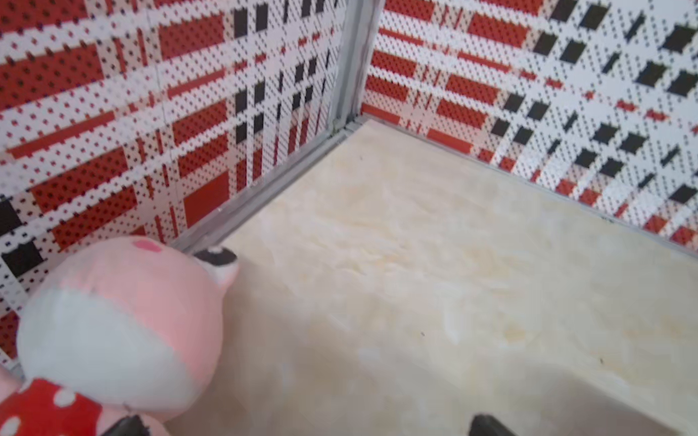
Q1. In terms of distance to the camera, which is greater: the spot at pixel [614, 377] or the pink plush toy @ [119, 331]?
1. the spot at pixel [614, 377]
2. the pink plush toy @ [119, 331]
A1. 1

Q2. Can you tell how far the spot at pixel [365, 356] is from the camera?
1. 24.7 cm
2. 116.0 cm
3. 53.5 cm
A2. 1

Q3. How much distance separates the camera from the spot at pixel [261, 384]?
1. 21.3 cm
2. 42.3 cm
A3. 1

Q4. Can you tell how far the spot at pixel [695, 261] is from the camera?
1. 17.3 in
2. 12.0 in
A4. 1

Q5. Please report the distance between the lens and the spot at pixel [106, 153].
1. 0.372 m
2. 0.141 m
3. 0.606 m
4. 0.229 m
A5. 4

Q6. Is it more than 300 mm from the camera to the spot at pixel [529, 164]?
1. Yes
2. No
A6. 1

